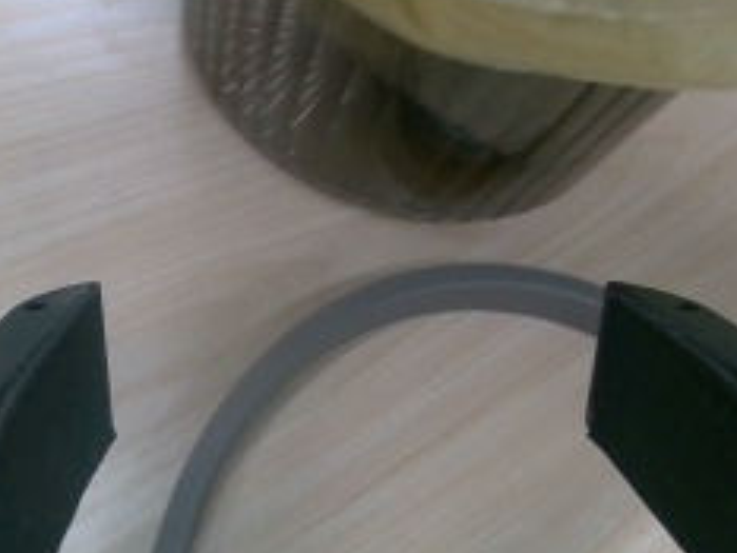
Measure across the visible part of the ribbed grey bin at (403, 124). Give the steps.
Real size ≈ 14.0 cm
Opposite edges: (185, 7), (579, 180)
Apparent size = sqrt((579 - 185)^2 + (180 - 7)^2) = 430 px
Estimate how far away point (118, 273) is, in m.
0.20
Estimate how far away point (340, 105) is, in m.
0.19
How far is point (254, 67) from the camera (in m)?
0.20
